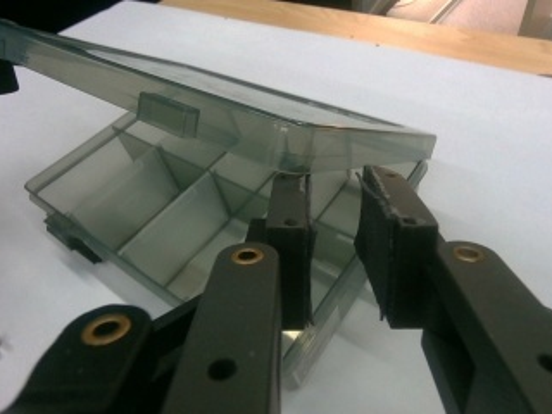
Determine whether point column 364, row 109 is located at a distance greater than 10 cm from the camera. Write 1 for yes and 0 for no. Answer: 1
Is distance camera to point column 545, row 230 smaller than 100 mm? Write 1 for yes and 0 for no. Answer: 0
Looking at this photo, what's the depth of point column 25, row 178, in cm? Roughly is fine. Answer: About 31 cm.
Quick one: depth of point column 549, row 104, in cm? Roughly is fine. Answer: 26 cm from the camera.
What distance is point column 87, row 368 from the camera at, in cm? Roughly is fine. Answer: Close to 5 cm.
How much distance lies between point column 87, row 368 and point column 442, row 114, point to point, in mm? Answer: About 280 mm, straight-line.
